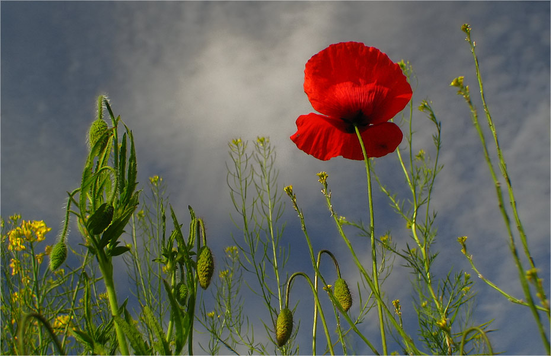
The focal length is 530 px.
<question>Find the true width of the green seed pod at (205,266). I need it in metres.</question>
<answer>0.008 metres</answer>
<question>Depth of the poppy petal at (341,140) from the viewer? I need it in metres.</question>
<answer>0.326 metres</answer>
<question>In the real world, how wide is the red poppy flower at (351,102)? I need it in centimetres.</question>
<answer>7.0 centimetres</answer>
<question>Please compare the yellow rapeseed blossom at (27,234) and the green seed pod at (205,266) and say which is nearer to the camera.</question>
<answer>The green seed pod</answer>
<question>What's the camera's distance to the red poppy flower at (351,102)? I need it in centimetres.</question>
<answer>30.1 centimetres</answer>
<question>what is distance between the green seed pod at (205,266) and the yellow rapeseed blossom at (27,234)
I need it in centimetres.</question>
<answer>31.6 centimetres</answer>
